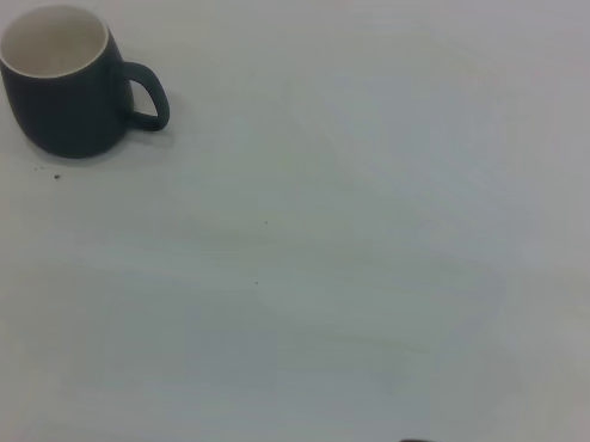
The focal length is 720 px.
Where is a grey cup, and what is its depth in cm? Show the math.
Position in the image: (62, 102)
Edge pixels: (9, 105), (122, 59)
Span in the image = sqrt((122 - 9)^2 + (105 - 59)^2) = 122 px
Physical span ≈ 9.4 cm
Distance from the camera = focal length * physical span / span in the image = 720 * 9.4 / 122 = 55.5 cm
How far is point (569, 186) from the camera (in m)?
0.57
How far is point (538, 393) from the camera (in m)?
0.48
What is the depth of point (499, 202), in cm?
56.0
